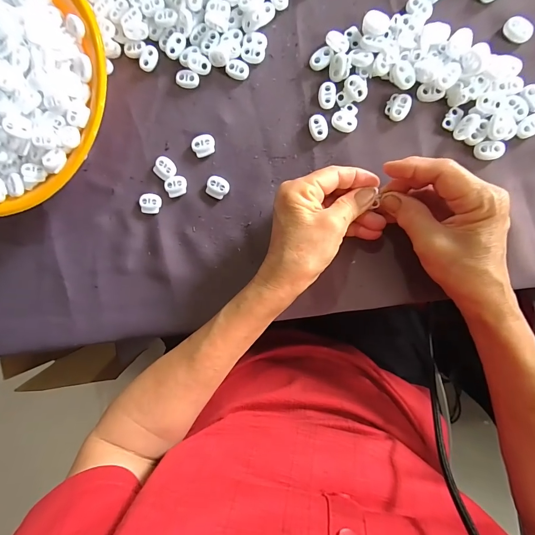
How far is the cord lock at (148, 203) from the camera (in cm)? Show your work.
Opposite edges: (138, 203), (162, 203)
Physical size ≈ 2.3 cm
Size in the image = 162 − 138 = 24 px
Focal length ≈ 320 px
Depth = focal length × physical size ÷ size in the image = 320 × 2.3 ÷ 24 = 30.7 cm
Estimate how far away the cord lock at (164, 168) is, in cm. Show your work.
Opposite edges: (156, 158), (174, 175)
Physical size ≈ 2.4 cm
Size in the image = √((174 − 156)² + (175 − 158)²) = 25 px
Depth = focal length × physical size ÷ size in the image = 320 × 2.4 ÷ 25 = 30.7 cm
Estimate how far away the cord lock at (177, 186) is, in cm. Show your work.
Opposite edges: (163, 186), (187, 186)
Physical size ≈ 2.3 cm
Size in the image = 187 − 163 = 24 px
Depth = focal length × physical size ÷ size in the image = 320 × 2.3 ÷ 24 = 30.7 cm
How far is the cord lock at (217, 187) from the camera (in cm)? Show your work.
Opposite edges: (205, 188), (230, 188)
Physical size ≈ 2.4 cm
Size in the image = 230 − 205 = 25 px
Depth = focal length × physical size ÷ size in the image = 320 × 2.4 ÷ 25 = 30.7 cm
